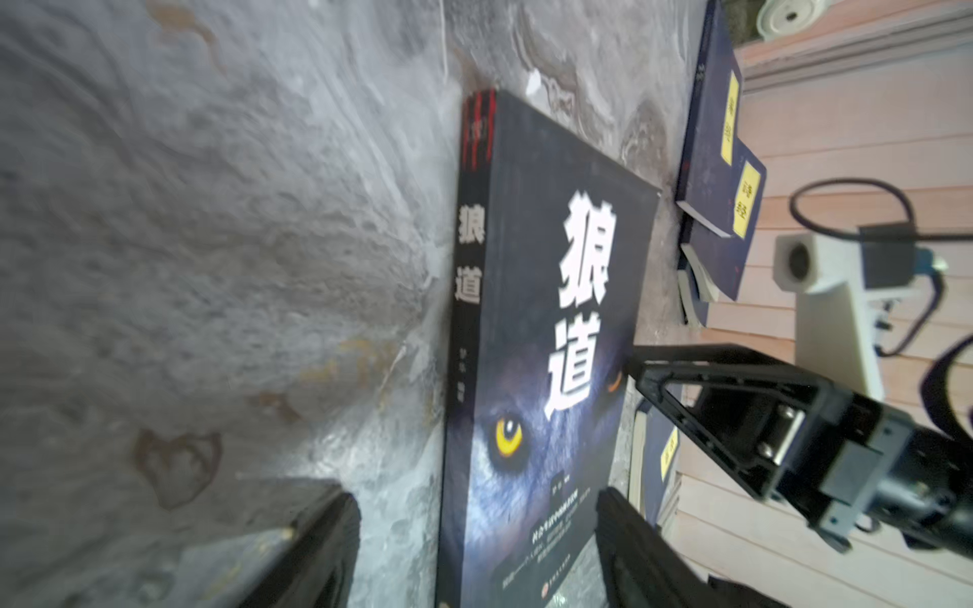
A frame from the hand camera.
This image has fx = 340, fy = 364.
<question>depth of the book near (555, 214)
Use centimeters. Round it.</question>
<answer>Somewhere near 13 cm.</answer>
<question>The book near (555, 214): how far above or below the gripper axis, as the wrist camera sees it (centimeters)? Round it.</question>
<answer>A correction of 6 cm up.</answer>
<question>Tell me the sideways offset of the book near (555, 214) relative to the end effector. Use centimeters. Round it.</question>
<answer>Looks like 3 cm right.</answer>
